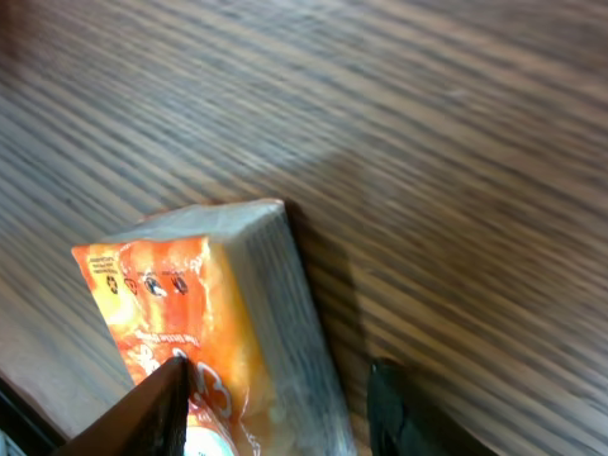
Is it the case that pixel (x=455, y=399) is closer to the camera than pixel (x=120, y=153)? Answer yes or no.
yes
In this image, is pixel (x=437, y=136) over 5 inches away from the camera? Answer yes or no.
no
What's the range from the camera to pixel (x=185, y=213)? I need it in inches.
3.8 inches
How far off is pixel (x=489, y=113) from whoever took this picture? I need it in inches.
2.6 inches
